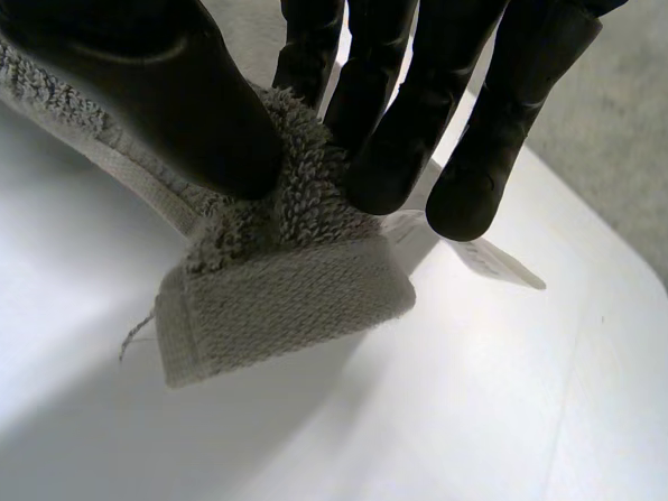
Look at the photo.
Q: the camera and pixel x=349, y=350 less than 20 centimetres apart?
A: No
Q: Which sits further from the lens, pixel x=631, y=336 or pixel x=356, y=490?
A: Pixel x=631, y=336
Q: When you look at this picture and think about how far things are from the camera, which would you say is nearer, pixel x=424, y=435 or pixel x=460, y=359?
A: Pixel x=424, y=435
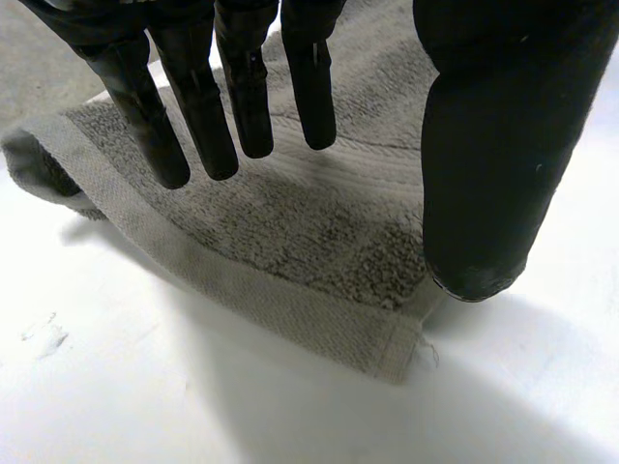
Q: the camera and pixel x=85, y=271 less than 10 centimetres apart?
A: No
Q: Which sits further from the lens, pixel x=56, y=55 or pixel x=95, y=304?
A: Pixel x=56, y=55
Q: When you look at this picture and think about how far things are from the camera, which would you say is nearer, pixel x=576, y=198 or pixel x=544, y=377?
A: Pixel x=544, y=377
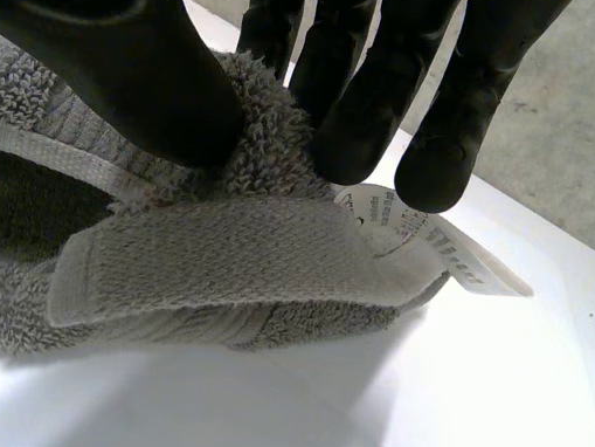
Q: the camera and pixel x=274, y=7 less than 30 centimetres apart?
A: Yes
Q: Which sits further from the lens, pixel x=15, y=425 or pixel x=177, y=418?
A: Pixel x=177, y=418
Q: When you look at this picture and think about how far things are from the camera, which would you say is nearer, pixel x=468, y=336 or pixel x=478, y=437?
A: Pixel x=478, y=437
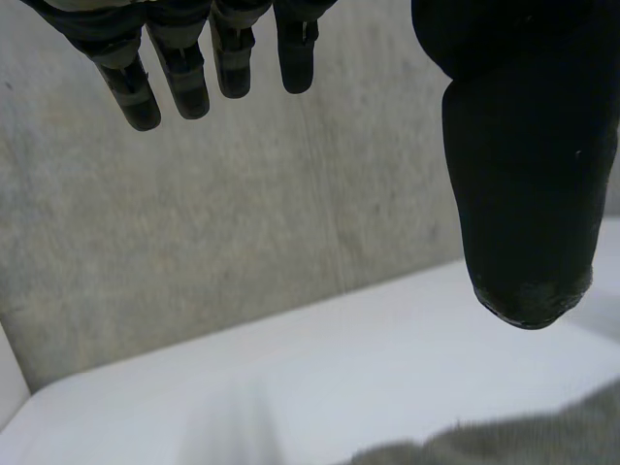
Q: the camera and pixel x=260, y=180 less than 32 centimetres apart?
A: No
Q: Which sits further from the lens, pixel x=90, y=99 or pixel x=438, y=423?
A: Pixel x=90, y=99
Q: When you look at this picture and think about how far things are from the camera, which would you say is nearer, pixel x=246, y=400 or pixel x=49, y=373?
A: Pixel x=246, y=400
